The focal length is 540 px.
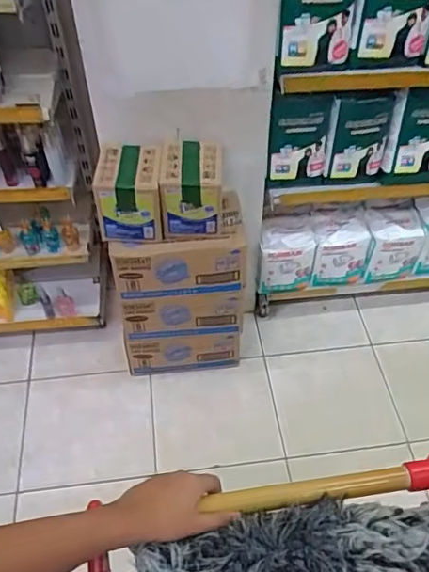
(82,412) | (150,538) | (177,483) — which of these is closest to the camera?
(150,538)

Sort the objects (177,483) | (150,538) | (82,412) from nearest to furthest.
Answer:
(150,538)
(177,483)
(82,412)

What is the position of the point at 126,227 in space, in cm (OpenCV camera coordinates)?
(-23.2, -14.4, 151.9)

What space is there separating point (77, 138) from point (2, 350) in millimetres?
811

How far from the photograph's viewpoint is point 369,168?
1733mm

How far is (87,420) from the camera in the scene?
5.984 ft

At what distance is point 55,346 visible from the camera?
6.773 feet

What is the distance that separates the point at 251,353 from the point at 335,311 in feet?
1.238

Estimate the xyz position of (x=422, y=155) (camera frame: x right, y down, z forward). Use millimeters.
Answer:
(657, -391, 1712)

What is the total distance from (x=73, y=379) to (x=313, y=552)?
155.2cm

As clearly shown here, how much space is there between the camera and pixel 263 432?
1741 millimetres

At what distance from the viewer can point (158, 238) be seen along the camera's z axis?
1.535 meters

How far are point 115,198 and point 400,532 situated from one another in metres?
1.147

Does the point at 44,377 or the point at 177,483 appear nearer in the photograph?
the point at 177,483

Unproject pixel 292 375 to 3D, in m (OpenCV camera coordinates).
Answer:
(0.284, 0.337, 1.903)

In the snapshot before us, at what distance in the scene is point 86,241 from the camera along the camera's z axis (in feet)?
6.208

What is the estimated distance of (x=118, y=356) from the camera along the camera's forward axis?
201.6 cm

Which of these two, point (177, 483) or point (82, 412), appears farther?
point (82, 412)

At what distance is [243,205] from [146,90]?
432 millimetres

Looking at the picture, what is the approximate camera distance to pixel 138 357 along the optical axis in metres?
1.856

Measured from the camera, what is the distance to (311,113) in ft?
5.198

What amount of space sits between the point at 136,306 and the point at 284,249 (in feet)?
1.776

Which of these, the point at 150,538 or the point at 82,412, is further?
the point at 82,412
